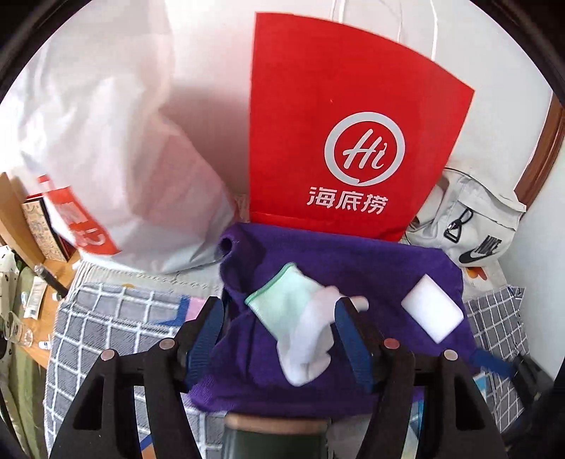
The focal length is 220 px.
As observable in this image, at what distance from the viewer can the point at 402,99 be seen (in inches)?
5.43

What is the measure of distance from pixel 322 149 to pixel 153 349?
0.200 m

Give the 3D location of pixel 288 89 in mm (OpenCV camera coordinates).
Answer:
(8, -127, 144)

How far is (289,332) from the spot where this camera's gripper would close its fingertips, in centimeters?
8.1

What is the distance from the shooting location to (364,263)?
28.4 centimetres

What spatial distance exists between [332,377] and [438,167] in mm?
263

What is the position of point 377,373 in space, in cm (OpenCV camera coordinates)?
(3.5, 4.6, 6.3)

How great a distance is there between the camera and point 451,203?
0.250 m

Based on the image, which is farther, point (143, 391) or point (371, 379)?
point (143, 391)

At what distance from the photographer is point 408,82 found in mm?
123

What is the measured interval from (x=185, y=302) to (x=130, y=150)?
178 millimetres

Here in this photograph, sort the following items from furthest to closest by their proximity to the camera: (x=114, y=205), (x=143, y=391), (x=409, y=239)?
1. (x=409, y=239)
2. (x=143, y=391)
3. (x=114, y=205)

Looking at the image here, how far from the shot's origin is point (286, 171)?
211mm

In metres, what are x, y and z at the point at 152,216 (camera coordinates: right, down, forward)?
(-0.102, -0.023, 0.153)

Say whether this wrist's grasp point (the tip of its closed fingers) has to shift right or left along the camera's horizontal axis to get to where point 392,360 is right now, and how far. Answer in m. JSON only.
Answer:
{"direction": "right", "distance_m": 0.042}

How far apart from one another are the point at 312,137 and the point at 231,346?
20.6 centimetres

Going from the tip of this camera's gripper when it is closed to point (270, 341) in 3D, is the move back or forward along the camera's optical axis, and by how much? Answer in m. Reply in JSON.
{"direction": "forward", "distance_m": 0.079}

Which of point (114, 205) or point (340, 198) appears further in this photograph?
point (340, 198)

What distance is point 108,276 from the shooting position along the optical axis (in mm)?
225

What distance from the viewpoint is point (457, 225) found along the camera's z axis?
0.258 metres

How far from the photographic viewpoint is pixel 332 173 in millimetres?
209

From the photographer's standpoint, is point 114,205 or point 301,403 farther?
point 301,403

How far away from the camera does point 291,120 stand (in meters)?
0.167

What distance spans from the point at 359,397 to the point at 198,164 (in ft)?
0.939

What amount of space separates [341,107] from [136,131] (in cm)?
16.0

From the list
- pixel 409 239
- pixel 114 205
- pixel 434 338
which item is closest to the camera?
pixel 114 205

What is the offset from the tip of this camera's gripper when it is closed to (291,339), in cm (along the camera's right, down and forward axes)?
(1.2, 5.2, 5.6)
